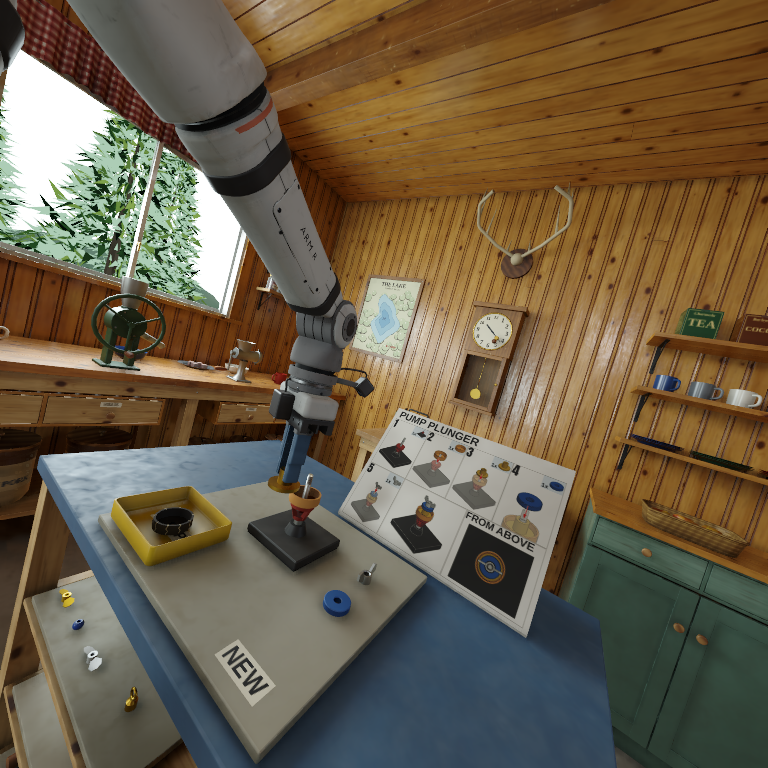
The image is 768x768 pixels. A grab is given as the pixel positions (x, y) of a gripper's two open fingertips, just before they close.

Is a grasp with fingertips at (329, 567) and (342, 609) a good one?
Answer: No

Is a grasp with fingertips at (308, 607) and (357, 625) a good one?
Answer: No

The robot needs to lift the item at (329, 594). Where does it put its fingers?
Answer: [[315, 598], [357, 612]]

